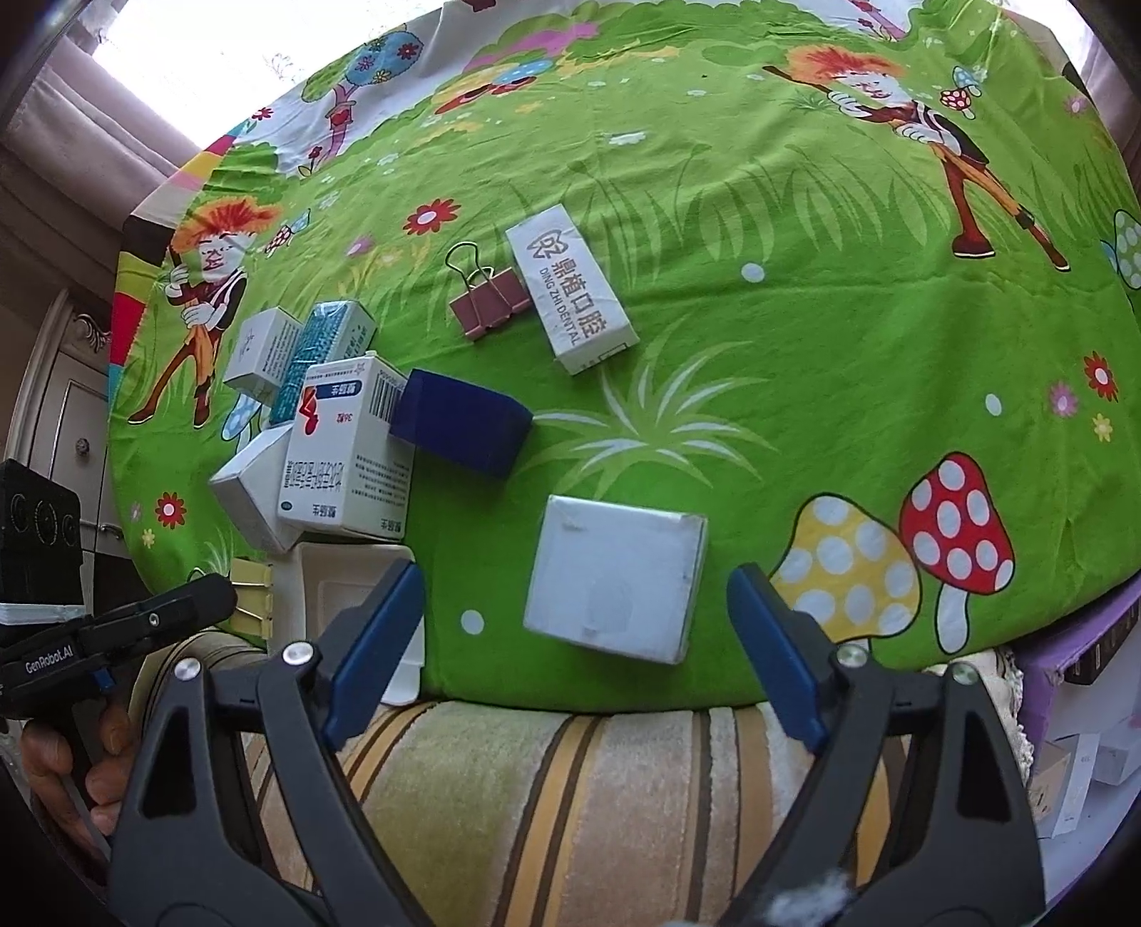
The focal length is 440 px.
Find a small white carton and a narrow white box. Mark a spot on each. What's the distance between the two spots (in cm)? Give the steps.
Small white carton: pixel (267, 336), depth: about 18.1 cm
Narrow white box: pixel (580, 310), depth: about 16.0 cm
Offset in the image plane: about 16.2 cm
Depth offset = 18.1 - 16.0 = 2.1 cm
Straight-line distance = sqrt(offset in the image plane^2 + depth offset^2) = sqrt(16.2^2 + 2.1^2) = 16.3 cm
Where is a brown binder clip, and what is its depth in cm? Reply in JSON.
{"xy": [485, 304], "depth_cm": 18.3}
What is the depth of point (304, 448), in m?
0.15
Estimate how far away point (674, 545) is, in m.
0.11
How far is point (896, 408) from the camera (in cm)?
13.2
